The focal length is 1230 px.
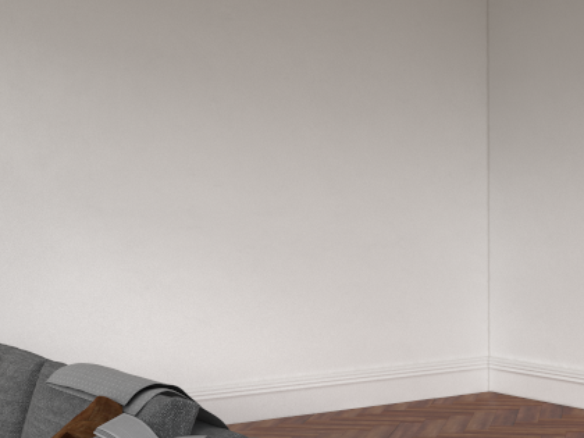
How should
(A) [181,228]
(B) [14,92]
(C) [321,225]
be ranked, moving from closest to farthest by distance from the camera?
(B) [14,92], (A) [181,228], (C) [321,225]

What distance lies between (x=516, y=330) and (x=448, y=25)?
2068 millimetres

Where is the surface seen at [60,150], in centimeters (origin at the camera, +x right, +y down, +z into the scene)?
(-127, -37, 685)

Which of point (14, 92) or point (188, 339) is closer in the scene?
point (14, 92)

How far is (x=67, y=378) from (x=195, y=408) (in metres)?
0.73

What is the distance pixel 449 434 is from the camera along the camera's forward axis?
272 inches

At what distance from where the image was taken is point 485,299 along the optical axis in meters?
8.43

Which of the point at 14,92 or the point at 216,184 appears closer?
the point at 14,92

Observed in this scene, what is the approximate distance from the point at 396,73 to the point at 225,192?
4.83 feet

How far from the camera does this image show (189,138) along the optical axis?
7262 millimetres

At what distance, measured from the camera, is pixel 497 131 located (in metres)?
8.35

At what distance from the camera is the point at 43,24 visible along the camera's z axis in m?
6.81

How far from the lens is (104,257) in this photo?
6.99 metres

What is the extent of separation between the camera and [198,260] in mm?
7291

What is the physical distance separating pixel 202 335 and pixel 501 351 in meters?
2.22

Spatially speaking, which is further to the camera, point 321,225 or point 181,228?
point 321,225

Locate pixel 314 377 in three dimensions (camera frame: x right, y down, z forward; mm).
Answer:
(144, 998, 7704)

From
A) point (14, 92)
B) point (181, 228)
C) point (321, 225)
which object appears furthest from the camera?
point (321, 225)

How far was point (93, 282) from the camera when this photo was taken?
6953mm

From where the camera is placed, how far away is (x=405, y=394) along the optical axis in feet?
26.5

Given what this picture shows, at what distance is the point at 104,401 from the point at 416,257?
183 inches

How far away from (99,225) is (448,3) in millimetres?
2862

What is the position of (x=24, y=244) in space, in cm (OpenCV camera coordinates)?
(-146, 14, 675)
